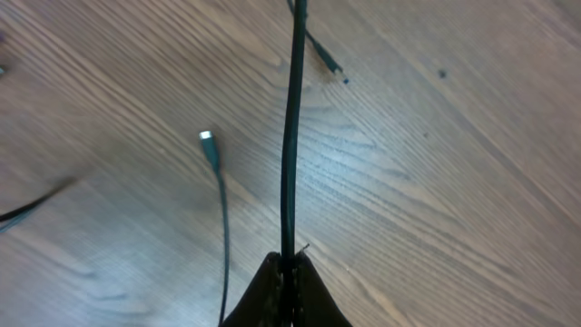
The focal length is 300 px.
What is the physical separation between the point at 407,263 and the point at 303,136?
0.187 metres

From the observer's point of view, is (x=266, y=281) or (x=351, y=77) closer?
(x=266, y=281)

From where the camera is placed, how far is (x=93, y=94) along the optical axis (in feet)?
0.912

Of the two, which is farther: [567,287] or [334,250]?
[567,287]

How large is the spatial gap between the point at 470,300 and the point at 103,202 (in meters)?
0.422

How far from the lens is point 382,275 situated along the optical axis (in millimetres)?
331

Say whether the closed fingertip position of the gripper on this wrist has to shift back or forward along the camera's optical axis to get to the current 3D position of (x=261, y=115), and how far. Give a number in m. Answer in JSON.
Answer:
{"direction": "forward", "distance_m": 0.203}

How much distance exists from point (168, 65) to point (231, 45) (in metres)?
0.063

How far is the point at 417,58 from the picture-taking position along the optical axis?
0.313 metres

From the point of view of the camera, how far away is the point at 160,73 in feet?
0.929

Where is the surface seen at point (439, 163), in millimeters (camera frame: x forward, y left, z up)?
(327, -165, 0)

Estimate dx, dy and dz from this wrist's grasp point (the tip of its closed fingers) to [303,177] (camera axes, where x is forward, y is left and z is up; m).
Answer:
(0.215, -0.014, 0.020)

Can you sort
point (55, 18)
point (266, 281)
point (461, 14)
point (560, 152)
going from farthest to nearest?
1. point (560, 152)
2. point (461, 14)
3. point (55, 18)
4. point (266, 281)

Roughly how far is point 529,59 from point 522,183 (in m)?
0.140

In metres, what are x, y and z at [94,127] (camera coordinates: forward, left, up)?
(0.281, 0.189, 0.035)

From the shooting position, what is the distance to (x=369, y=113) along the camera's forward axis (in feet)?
1.023

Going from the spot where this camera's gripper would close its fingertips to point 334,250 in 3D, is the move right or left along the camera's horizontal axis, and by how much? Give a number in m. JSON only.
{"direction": "right", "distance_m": 0.048}

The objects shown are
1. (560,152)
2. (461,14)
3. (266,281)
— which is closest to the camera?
(266,281)

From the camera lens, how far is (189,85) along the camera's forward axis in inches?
11.32

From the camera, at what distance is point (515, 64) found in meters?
0.327

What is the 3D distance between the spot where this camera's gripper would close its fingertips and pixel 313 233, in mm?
227

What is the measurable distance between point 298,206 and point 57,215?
0.777 ft

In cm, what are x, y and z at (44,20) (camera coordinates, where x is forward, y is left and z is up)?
(26.7, 22.5, 13.1)

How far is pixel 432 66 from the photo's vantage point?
0.316 metres

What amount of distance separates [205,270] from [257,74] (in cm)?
20.8

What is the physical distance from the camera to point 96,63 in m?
0.276

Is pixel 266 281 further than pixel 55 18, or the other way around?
pixel 55 18
